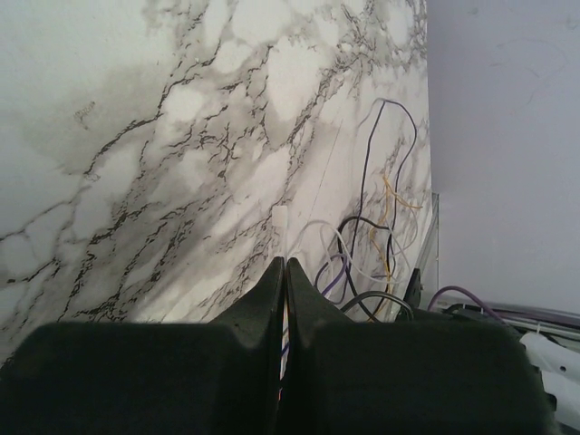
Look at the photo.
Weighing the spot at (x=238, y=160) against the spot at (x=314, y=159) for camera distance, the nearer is the spot at (x=238, y=160).
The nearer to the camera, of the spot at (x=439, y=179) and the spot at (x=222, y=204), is the spot at (x=222, y=204).
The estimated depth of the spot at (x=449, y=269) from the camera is 0.788m.
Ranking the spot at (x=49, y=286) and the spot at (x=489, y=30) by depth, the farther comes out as the spot at (x=489, y=30).
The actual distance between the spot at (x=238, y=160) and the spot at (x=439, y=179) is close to 0.605m.
